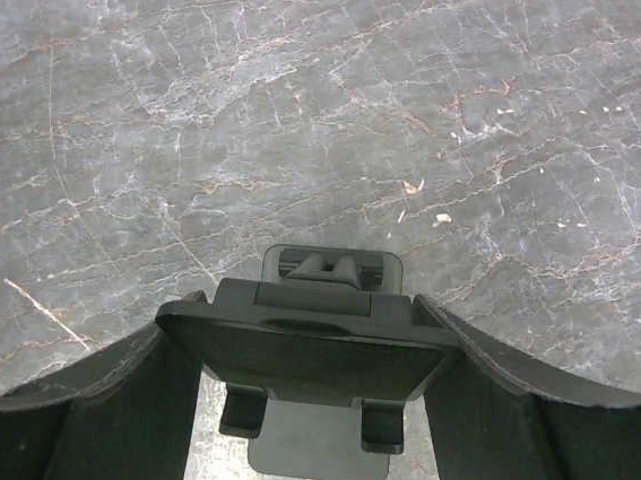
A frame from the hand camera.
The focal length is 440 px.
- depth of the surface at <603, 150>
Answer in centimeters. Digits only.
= 25.1
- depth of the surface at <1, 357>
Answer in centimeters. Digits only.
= 24.5
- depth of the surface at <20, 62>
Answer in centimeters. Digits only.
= 29.0
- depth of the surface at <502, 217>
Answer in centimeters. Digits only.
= 24.6
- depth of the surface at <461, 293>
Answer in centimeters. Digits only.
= 23.7
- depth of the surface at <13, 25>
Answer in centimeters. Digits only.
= 29.8
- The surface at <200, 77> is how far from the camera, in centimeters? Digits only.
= 27.9
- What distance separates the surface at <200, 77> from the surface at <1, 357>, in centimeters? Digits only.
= 20.1
